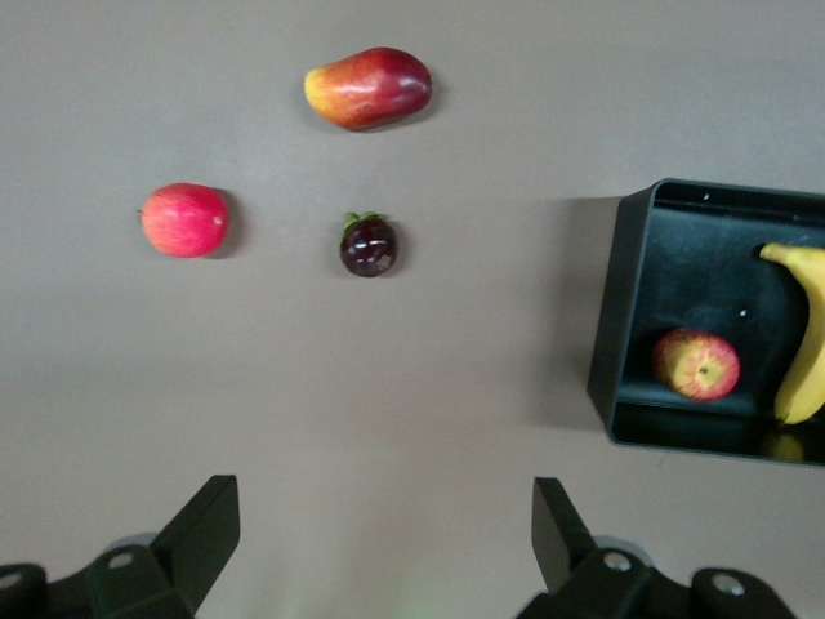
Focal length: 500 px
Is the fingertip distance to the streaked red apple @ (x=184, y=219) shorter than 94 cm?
yes

